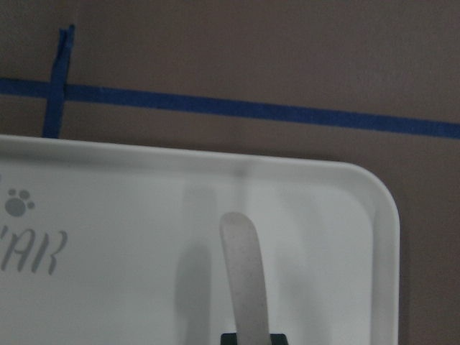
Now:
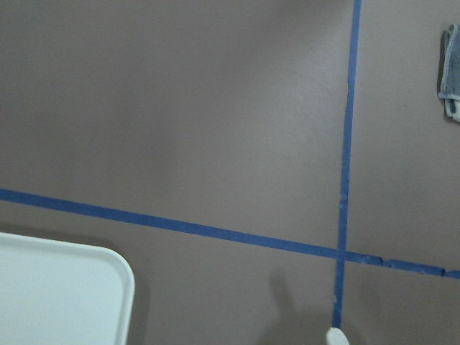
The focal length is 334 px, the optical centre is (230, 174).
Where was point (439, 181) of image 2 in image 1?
out of view
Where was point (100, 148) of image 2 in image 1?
[304, 26]
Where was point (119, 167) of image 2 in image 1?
[335, 50]
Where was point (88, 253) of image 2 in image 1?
[322, 176]
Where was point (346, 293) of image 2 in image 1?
out of view
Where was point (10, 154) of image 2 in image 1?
[184, 48]
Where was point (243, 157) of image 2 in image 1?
out of view
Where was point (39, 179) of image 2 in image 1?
[229, 79]
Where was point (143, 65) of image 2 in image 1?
out of view
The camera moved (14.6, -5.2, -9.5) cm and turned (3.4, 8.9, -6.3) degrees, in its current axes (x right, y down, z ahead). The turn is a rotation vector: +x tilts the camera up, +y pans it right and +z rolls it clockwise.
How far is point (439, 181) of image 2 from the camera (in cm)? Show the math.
In image 1: out of view, so can't triangulate
Estimated depth: about 39.2 cm
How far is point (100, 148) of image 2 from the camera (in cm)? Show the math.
In image 1: (304, 26)
Lens distortion: small
Without the rotation = (304, 26) rotated by (-3.4, -8.9, 6.3) degrees = (264, 58)
Shift in x = 264 - 100 = 164 px
Pixels from centre = 264 - 230 = 34 px
Depth = (focal length * move right - pixels from centre * move ahead) / shift = (334 * 14.6 - 34 * (-9.5)) / 164 = (4876.4 - (-323)) / 164 = 5199.4 / 164 = 31.7 cm
